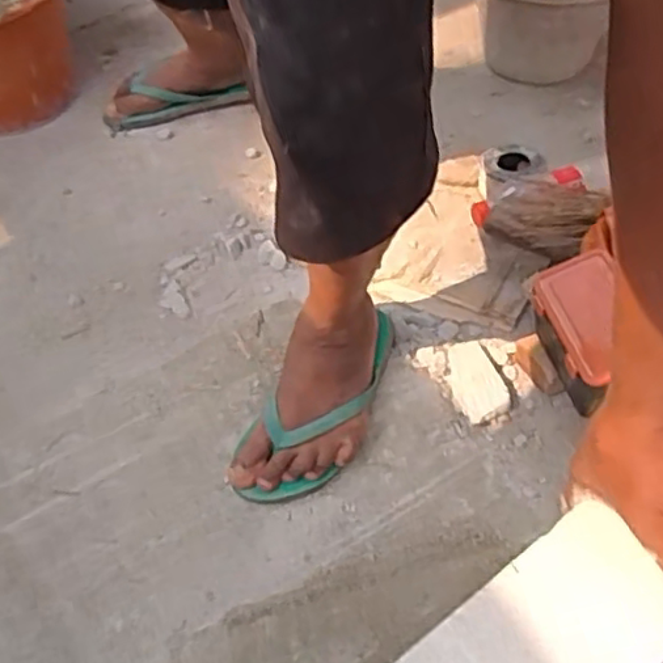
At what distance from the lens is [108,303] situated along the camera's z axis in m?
0.953

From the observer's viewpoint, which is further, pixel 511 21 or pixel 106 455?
pixel 511 21

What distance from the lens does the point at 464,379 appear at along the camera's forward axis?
2.694ft

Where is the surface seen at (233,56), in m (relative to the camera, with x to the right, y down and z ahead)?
(-0.133, -0.372, 1.050)

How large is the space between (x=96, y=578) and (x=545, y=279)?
0.533 meters

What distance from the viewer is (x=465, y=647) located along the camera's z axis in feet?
1.487

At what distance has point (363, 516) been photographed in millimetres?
739

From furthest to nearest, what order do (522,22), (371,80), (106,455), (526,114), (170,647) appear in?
(526,114) > (522,22) > (106,455) > (170,647) > (371,80)

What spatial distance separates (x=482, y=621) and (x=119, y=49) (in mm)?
1174

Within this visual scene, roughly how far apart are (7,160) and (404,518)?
84.9 cm

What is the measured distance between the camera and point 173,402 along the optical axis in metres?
0.847

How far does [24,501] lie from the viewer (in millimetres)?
775

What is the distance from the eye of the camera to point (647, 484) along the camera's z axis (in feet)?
1.541

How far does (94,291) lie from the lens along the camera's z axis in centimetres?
96.6

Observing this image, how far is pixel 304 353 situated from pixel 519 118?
0.678m

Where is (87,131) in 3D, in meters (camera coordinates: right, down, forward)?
(-0.383, -0.311, 1.203)

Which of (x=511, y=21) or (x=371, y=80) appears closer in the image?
(x=371, y=80)

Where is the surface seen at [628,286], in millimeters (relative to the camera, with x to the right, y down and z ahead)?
(163, -24, 423)

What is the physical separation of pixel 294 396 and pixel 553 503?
27.4cm

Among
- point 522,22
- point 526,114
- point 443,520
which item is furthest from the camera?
point 526,114

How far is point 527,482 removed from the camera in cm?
74.9

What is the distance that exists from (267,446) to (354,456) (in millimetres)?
89

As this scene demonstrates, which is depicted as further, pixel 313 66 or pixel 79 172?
pixel 79 172
